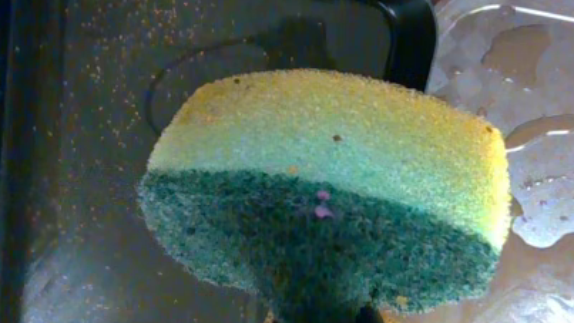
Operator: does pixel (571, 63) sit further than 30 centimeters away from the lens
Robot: no
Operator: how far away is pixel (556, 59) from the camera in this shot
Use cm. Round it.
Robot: 21 centimeters
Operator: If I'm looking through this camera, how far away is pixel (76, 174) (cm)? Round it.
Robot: 23 centimeters
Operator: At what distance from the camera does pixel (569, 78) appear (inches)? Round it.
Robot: 9 inches
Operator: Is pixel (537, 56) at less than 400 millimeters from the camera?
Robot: yes
